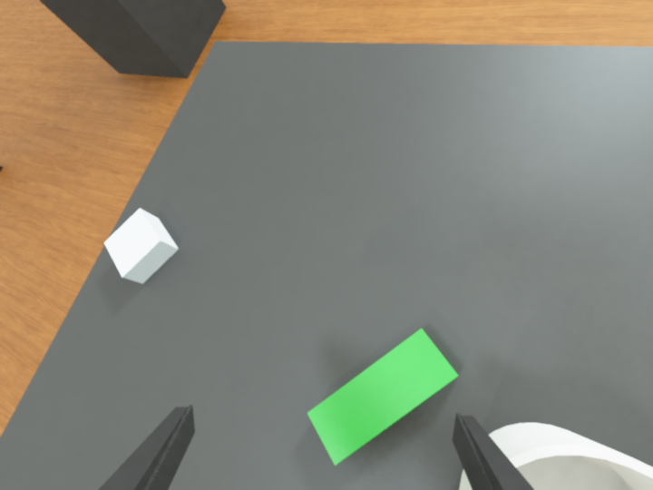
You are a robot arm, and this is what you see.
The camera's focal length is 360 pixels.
Input: Between the surface at [55, 249] and the block at pixel [381, 396], what's the distance? Report lengths in cm. Number only.
Output: 216
Input: From this vantage point, how far off is the block at pixel [381, 396]? Report lengths in cm. Number only.
Output: 20
Input: For my depth test, please say which of the surface at [111, 390] and the surface at [234, 131] is the farther object.
Output: surface at [234, 131]
Input: For my depth test, please say which of the surface at [245, 30] and the surface at [430, 122] is the farther object.
Output: surface at [245, 30]
